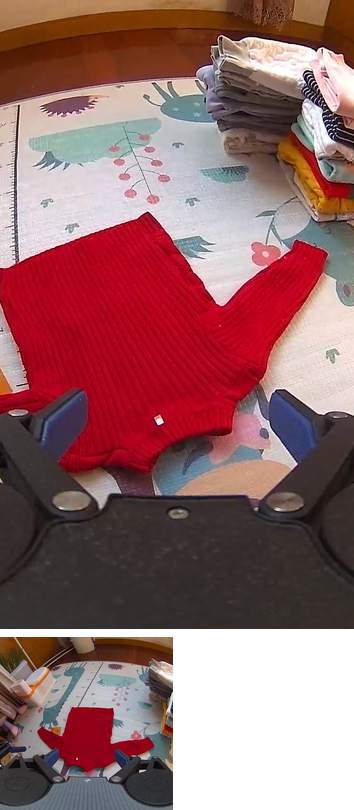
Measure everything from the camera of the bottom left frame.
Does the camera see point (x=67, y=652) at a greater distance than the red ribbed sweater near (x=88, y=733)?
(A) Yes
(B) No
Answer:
A
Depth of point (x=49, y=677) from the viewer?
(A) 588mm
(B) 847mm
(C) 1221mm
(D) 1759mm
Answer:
B
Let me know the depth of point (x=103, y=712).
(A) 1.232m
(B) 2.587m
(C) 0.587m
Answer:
C
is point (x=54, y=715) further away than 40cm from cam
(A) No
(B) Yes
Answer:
B
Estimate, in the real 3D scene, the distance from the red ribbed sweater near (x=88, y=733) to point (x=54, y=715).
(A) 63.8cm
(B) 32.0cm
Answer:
B
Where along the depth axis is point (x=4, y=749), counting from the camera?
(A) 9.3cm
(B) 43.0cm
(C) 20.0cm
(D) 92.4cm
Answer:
C
